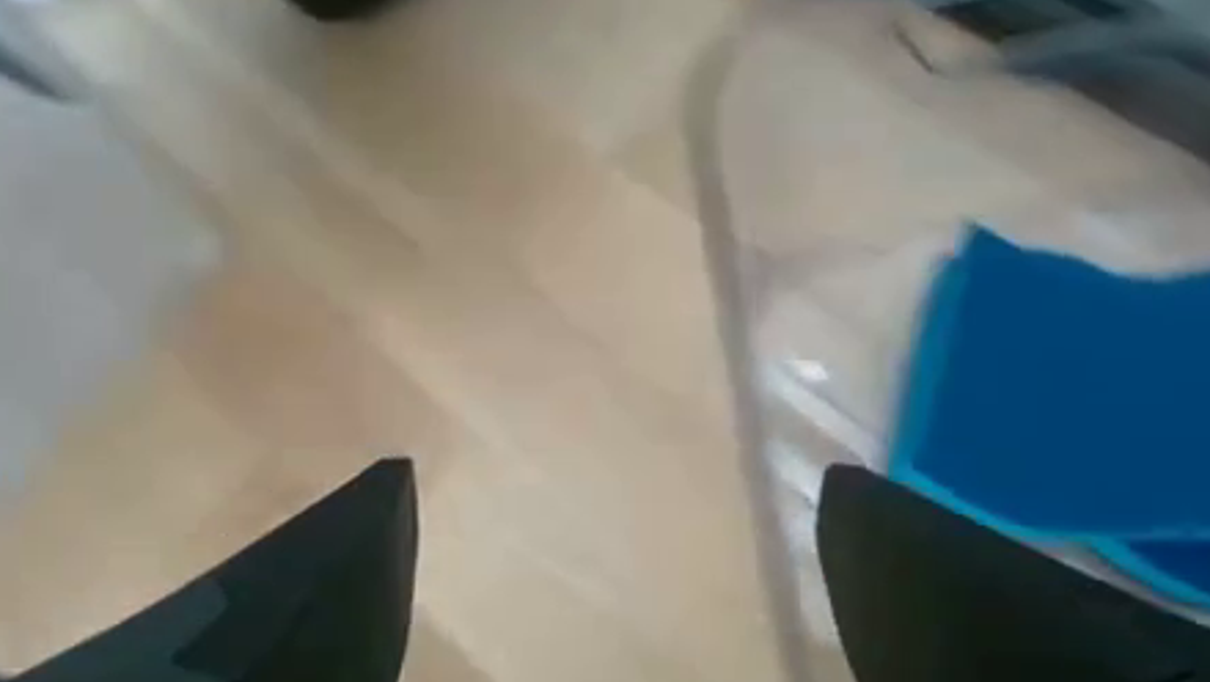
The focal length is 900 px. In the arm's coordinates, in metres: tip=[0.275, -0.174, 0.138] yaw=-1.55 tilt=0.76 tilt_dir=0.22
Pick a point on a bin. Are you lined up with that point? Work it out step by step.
Bin: pixel (760, 471)
Spot straight below the gripper: (675, 635)
Offset right in the image: about 0.025 m
Offset up in the image: about 0.042 m
Image right, in the arm's axes = (cos(yaw), sin(yaw)) = (cos(-1.55), sin(-1.55)) = (0.021, -1.000)
Image up, in the arm's axes = (-sin(yaw), cos(yaw)) = (1.000, 0.021)
Move = offset right * image right + offset up * image up = 0.025 * (0.021, -1.000) + 0.042 * (1.000, 0.021) = (0.043, -0.024) m
New position = tip + move = (0.275, -0.174) + (0.043, -0.024) = (0.318, -0.198) m
Distance to move = sqrt(0.043^2 + (-0.024)^2) = 0.049 m
Lined up (within 0.02 m)? 0.049 >= 0.02, so no
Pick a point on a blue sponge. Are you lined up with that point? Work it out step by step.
Blue sponge: pixel (1145, 427)
Spot straight below the gripper: (675, 635)
Offset right in the image: about 0.115 m
Offset up in the image: about 0.044 m
Image right, in the arm's axes = (cos(yaw), sin(yaw)) = (cos(-1.55), sin(-1.55)) = (0.021, -1.000)
Image up, in the arm's axes = (-sin(yaw), cos(yaw)) = (1.000, 0.021)
Move = offset right * image right + offset up * image up = 0.115 * (0.021, -1.000) + 0.044 * (1.000, 0.021) = (0.046, -0.114) m
New position = tip + move = (0.275, -0.174) + (0.046, -0.114) = (0.321, -0.288) m
Distance to move = sqrt(0.046^2 + (-0.114)^2) = 0.123 m
Lined up (within 0.02 m)? 0.123 >= 0.02, so no
